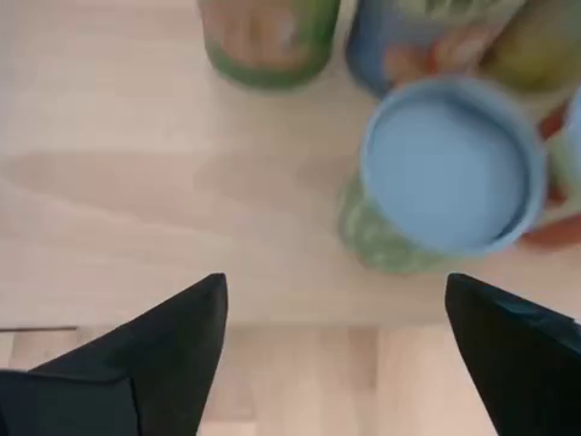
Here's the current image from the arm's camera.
(1) What's the depth of the spot at pixel column 78, row 383 in this frame?
(A) 0.025 m
(B) 0.048 m
Solution: (B)
(2) The spot at pixel column 456, row 390 from the spot at pixel column 78, row 383, distance?
(A) 0.532 m
(B) 0.197 m
(C) 0.324 m
Solution: (C)
(3) How far is the spot at pixel column 222, row 114 from me, looking through this camera?
(A) 0.200 m
(B) 0.292 m
Solution: (A)
(4) Estimate, in the real 3D scene, the distance from the spot at pixel column 430, row 418 to the spot at pixel column 222, row 114.
(A) 0.128 m
(B) 0.272 m
Solution: (B)
